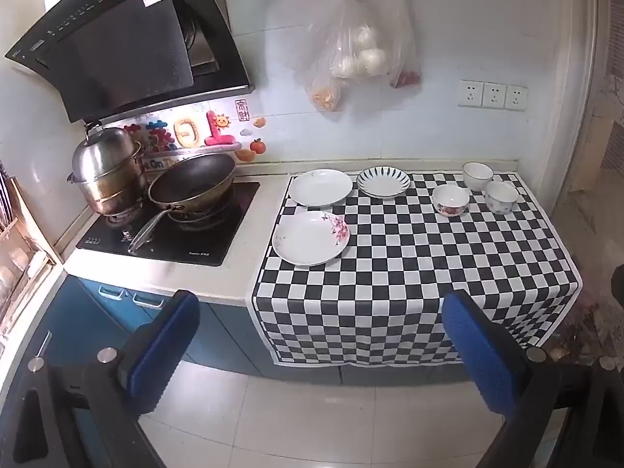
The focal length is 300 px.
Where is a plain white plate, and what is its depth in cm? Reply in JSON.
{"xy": [319, 187], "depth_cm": 100.9}
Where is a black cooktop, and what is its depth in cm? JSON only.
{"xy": [163, 234], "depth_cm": 88.8}
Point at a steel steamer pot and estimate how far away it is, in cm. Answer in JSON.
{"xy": [107, 171], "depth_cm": 81.8}
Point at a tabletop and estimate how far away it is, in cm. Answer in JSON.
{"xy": [264, 195], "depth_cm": 101.0}
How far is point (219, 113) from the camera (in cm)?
99.3
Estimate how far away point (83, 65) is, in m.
0.64
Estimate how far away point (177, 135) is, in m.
1.07
